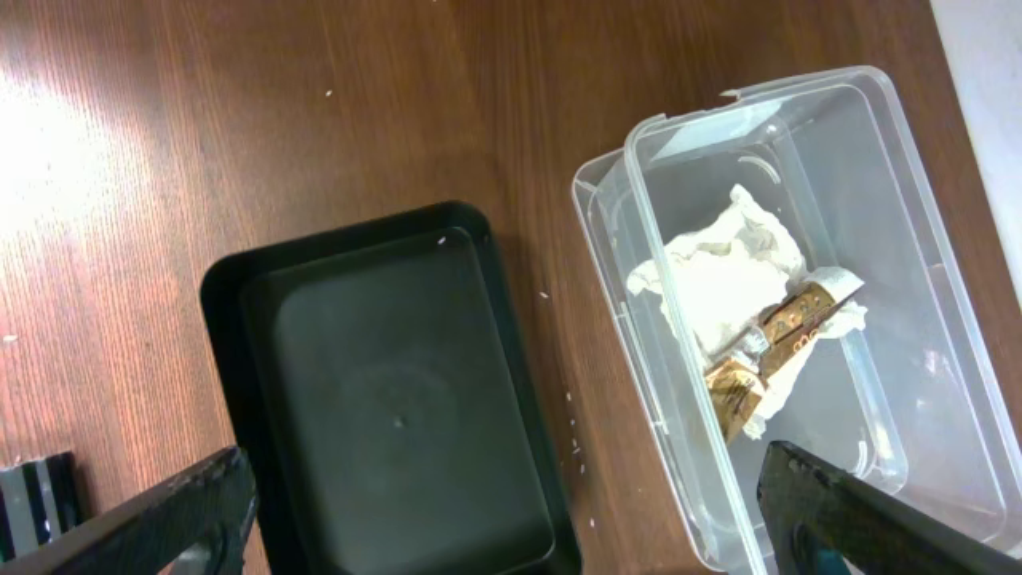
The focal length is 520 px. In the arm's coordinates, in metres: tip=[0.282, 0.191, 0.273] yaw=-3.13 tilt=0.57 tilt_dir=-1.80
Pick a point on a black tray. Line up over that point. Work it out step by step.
Black tray: at (360, 317)
Where the gripper would land: (452, 372)
Error right in the picture ≈ -0.066 m
Error up in the picture ≈ 0.039 m
Picture right, in the arm's axes = (cos(yaw), sin(yaw)) = (cos(-3.13), sin(-3.13)) = (-1.000, -0.012)
Picture up, in the arm's axes = (-sin(yaw), cos(yaw)) = (0.012, -1.000)
Move = error right · picture right + error up · picture up = -0.066 · (-1.000, -0.012) + 0.039 · (0.012, -1.000) = (0.066, -0.038) m
Target = tip + move = (0.282, 0.191) + (0.066, -0.038) = (0.348, 0.153) m
Distance to move = √(0.066² + (-0.038)²) = 0.076 m
Already lined up (within 0.02 m)? 0.076 ≥ 0.02, so no
